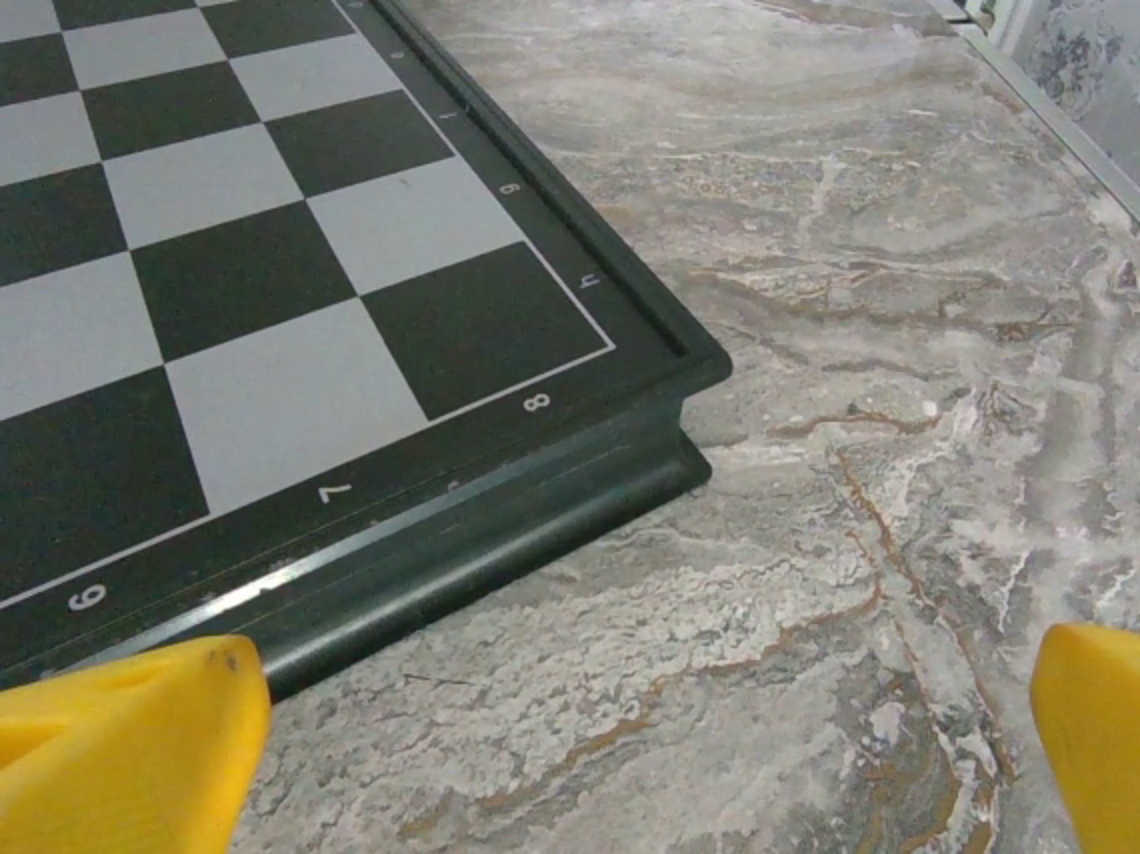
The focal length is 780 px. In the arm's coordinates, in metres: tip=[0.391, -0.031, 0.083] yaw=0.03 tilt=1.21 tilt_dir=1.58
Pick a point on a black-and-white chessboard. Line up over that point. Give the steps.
Black-and-white chessboard: at (313, 313)
Going straight down, the gripper lands at: (637, 821)
Error right in the picture ~ -0.069 m
Error up in the picture ~ 0.085 m
Picture right, in the arm's axes = (cos(yaw), sin(yaw)) = (cos(0.03), sin(0.03)) = (1.000, 0.030)
Picture up, in the arm's axes = (-sin(yaw), cos(yaw)) = (-0.030, 1.000)
Move = error right * picture right + error up * picture up = -0.069 * (1.000, 0.030) + 0.085 * (-0.030, 1.000) = (-0.072, 0.083) m
Target = tip + move = (0.391, -0.031) + (-0.072, 0.083) = (0.319, 0.052) m
Length of the move = sqrt((-0.072)**2 + 0.083**2) = 0.110 m
Already lined up (within 0.02 m)? 0.110 >= 0.02, so no
